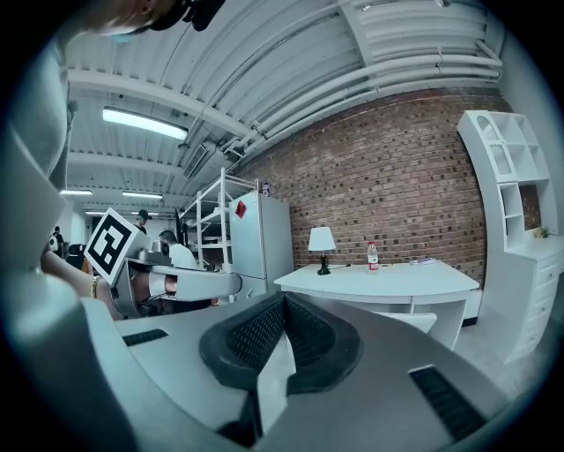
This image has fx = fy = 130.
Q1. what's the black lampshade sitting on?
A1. The lampshade is white; its base is black

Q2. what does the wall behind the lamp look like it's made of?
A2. It looks like it's made of brick.

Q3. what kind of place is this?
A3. Indoor workshop or lab space

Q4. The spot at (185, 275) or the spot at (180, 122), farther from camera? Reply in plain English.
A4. Of the two, the spot at (185, 275) and the spot at (180, 122), the farther is the spot at (180, 122).

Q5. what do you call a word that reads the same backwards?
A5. A palindrome

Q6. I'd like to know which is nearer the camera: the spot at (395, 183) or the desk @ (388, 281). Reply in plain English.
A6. Between the spot at (395, 183) and the desk @ (388, 281), the one that comes first in depth is the desk @ (388, 281).

